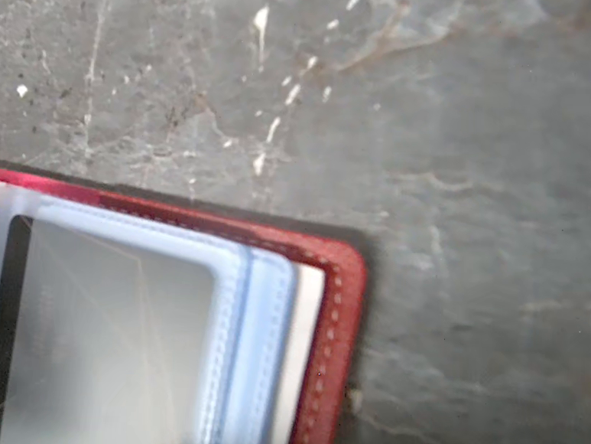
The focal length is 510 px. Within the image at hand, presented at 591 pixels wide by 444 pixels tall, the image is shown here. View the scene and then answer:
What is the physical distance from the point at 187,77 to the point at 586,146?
0.226 feet

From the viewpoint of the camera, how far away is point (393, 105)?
0.098 metres

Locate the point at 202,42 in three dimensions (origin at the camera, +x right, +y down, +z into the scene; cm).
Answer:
(-2.1, -3.6, 10.9)

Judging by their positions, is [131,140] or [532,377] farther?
[131,140]

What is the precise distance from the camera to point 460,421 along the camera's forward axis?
0.304 ft

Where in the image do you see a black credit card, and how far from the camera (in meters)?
(108, 366), 0.098 meters

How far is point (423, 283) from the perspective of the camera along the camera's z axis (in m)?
0.095

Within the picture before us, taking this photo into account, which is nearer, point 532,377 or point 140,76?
point 532,377

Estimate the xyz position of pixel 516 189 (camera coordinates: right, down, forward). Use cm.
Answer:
(3.2, -0.5, 9.3)

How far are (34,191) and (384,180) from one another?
7.6cm

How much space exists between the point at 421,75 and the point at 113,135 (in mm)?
64

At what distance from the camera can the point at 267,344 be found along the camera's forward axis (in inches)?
3.63

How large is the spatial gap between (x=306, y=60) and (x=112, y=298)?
0.190ft

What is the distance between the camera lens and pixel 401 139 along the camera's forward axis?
0.098 meters

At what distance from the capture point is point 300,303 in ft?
0.304

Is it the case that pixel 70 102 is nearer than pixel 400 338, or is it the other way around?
pixel 400 338

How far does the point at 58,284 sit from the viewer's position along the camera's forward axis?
0.103 metres

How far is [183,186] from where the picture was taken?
108 mm
